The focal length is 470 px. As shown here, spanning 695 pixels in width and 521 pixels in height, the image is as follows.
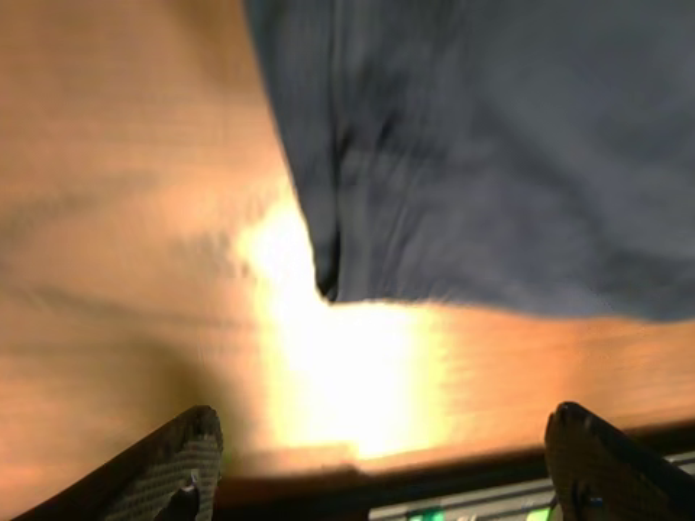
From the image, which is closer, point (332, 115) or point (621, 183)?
point (332, 115)

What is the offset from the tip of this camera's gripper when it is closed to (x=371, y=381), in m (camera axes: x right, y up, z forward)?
(0.006, -0.031, 0.160)

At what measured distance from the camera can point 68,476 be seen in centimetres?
25.6

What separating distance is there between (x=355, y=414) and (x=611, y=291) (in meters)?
0.158

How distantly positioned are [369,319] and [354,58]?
0.395 feet

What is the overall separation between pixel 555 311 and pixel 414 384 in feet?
0.285

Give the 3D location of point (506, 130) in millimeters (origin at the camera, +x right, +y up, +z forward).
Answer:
(68, 55, 195)

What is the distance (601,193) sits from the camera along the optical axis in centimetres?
21.6

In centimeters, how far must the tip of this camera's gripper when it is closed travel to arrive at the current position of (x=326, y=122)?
12.6

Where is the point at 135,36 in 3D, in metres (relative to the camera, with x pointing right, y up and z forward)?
(-0.071, 0.075, 0.163)

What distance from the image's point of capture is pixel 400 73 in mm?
179

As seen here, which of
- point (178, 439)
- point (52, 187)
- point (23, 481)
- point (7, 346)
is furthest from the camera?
point (23, 481)

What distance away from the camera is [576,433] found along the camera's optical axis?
0.080m

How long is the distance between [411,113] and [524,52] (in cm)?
5.1

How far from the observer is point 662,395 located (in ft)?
0.979

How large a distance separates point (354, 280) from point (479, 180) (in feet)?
0.238

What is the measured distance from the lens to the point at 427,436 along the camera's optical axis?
0.927 feet

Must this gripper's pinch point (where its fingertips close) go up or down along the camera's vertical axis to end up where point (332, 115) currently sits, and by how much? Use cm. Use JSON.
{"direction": "up", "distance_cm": 9.0}

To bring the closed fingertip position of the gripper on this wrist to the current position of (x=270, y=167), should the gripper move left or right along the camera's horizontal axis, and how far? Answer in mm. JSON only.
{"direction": "left", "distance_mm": 37}

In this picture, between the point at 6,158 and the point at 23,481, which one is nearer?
the point at 6,158

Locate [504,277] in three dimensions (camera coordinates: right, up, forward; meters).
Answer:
(0.080, -0.008, 0.233)

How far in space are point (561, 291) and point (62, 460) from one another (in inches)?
10.74

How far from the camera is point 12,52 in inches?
6.35

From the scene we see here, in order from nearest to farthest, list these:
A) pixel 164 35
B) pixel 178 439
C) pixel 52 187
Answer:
1. pixel 178 439
2. pixel 164 35
3. pixel 52 187

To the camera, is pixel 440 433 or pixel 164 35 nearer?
pixel 164 35

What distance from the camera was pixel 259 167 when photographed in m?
0.190

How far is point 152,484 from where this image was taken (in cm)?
7.2
